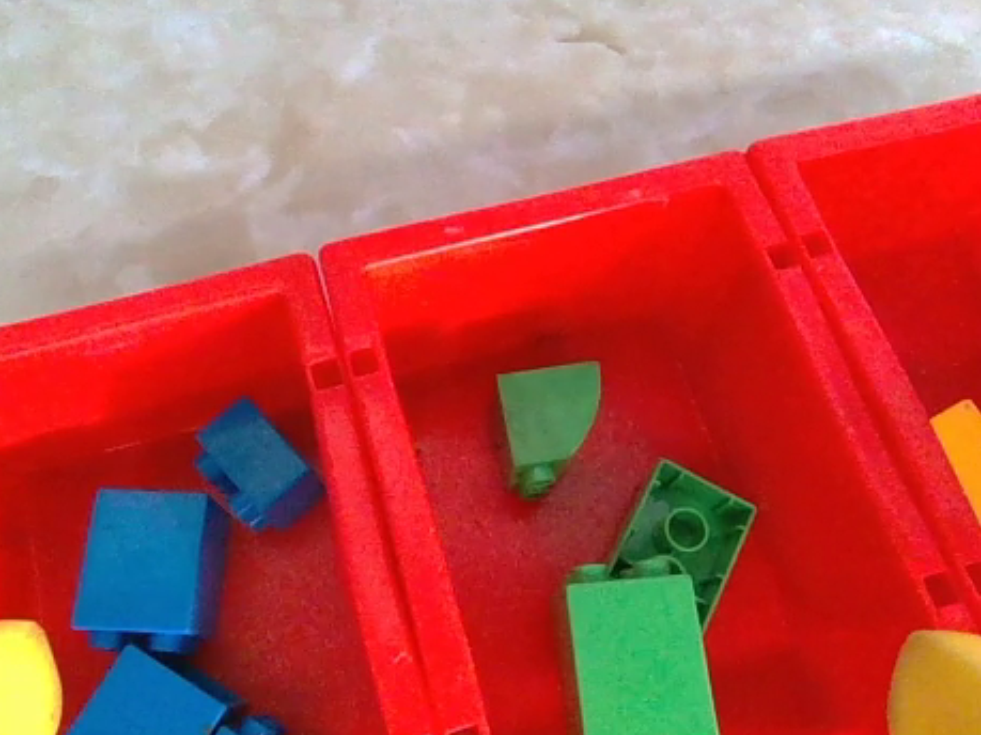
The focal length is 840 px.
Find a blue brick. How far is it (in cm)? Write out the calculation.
Position in the image: (154, 543)
Opposite edges: (83, 560), (221, 581)
Size in the image = sqrt((221 - 83)^2 + (581 - 560)^2) = 140 px
True size ≈ 3.8 cm
Distance = focal length * true size / size in the image = 840 * 3.8 / 140 = 22.8 cm
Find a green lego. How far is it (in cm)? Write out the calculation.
Position in the image: (550, 404)
Opposite edges: (548, 368), (560, 472)
Size in the image = sqrt((560 - 548)^2 + (472 - 368)^2) = 105 px
True size ≈ 3.1 cm
Distance = focal length * true size / size in the image = 840 * 3.1 / 105 = 24.8 cm
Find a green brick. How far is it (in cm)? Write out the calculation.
Position in the image: (687, 522)
Opposite edges: (631, 515), (732, 567)
Size in the image = sqrt((732 - 631)^2 + (567 - 515)^2) = 114 px
True size ≈ 3.2 cm
Distance = focal length * true size / size in the image = 840 * 3.2 / 114 = 23.6 cm
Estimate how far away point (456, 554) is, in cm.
26.3
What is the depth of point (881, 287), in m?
0.301
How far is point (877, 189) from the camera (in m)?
0.256
